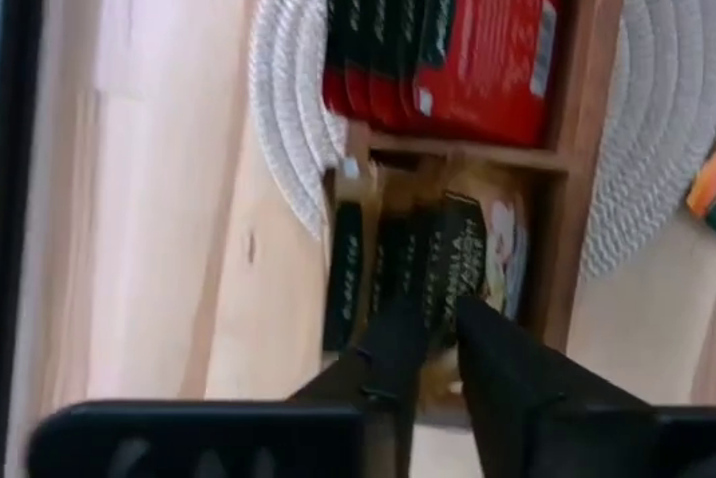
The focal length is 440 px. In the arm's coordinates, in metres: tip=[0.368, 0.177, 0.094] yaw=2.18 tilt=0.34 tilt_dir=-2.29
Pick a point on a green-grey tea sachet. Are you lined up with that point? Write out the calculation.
Green-grey tea sachet: at (459, 251)
Going straight down, the gripper lands at: (445, 316)
Offset right in the image ≈ 0.003 m
Offset up in the image ≈ 0.016 m
Image right, in the arm's axes = (cos(yaw), sin(yaw)) = (cos(2.18), sin(2.18)) = (-0.572, 0.820)
Image up, in the arm's axes = (-sin(yaw), cos(yaw)) = (-0.820, -0.572)
Move = offset right * image right + offset up * image up = 0.003 * (-0.572, 0.820) + 0.016 * (-0.820, -0.572) = (-0.015, -0.007) m
Goal = tip + move = (0.368, 0.177) + (-0.015, -0.007) = (0.353, 0.170) m
Distance to move = sqrt((-0.015)^2 + (-0.007)^2) = 0.017 m
Lined up (within 0.02 m)? 0.017 < 0.02, so yes
